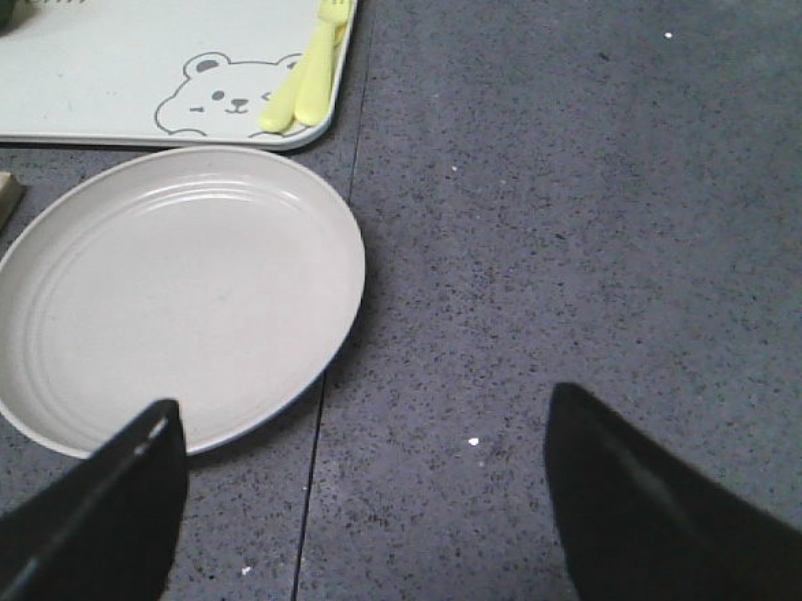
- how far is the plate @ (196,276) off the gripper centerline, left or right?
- For the plate @ (196,276): 3.8 in to the left.
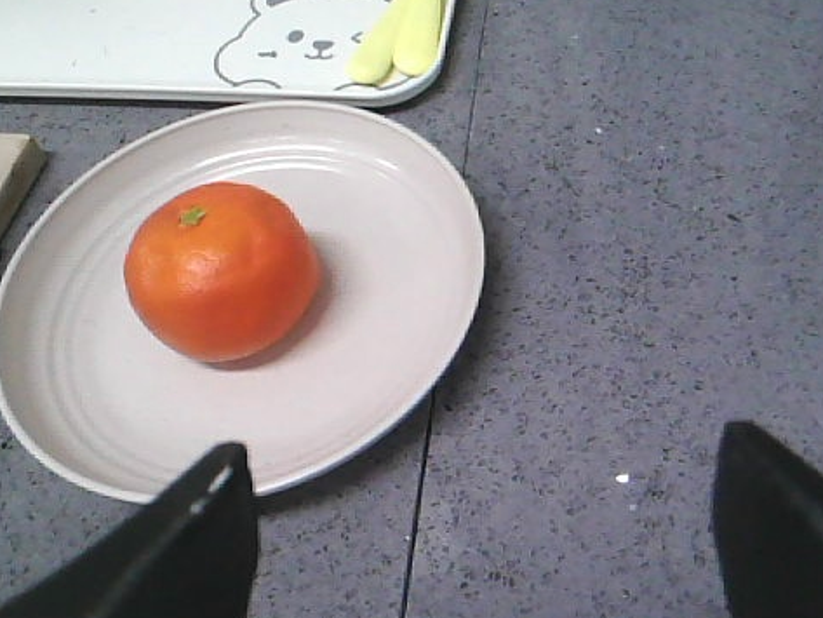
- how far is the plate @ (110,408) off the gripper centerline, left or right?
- For the plate @ (110,408): 5.9 in to the left.
